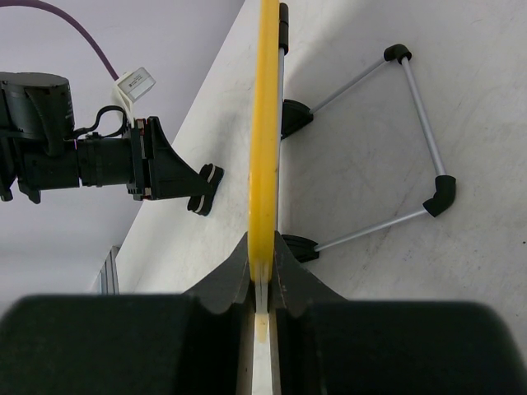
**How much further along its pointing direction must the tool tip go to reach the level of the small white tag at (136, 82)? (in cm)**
26.8 cm

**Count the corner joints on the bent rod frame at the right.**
Two corner joints.

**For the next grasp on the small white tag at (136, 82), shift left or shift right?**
left

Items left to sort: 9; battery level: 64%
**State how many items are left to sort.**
There are 9 items left to sort.

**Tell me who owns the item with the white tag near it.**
I can't tell who owns it from the photo.

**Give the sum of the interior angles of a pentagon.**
The interior angles of a pentagon add up to 540 degrees.

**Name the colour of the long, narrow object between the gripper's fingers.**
The long, narrow object is mostly yellow.

